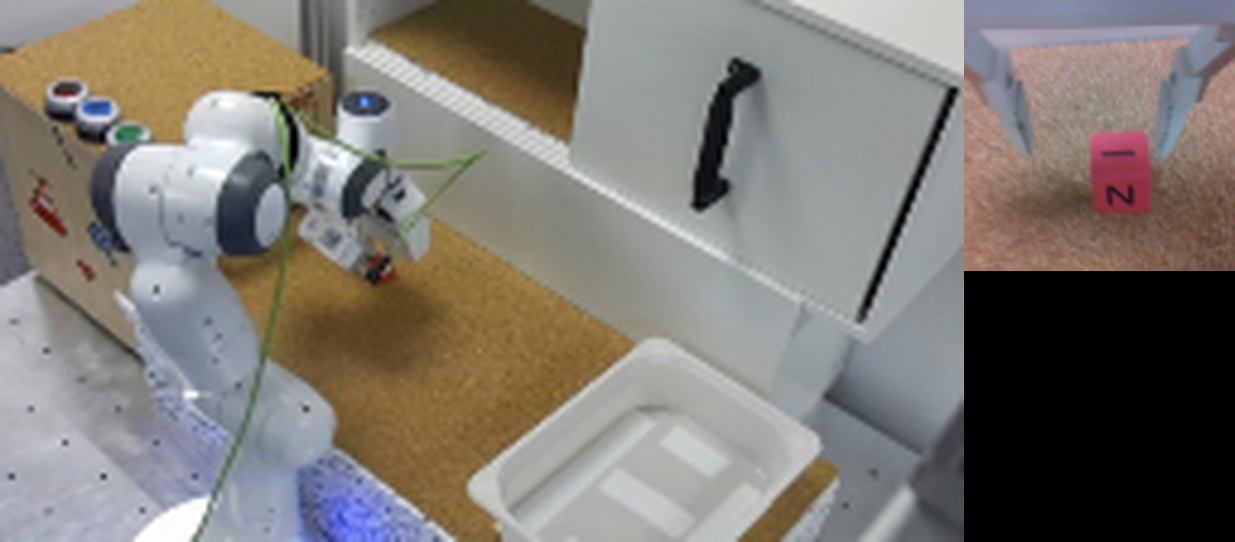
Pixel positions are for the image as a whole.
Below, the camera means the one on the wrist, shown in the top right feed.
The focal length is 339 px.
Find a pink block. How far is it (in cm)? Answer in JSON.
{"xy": [1123, 172], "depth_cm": 19.7}
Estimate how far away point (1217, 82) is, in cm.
30.2
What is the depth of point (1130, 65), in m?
0.32
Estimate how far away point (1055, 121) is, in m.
0.28
